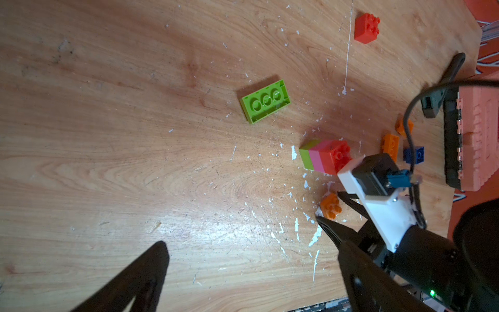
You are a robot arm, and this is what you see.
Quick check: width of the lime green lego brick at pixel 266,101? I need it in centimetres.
3.2 centimetres
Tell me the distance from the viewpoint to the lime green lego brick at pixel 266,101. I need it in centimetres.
22.5 centimetres
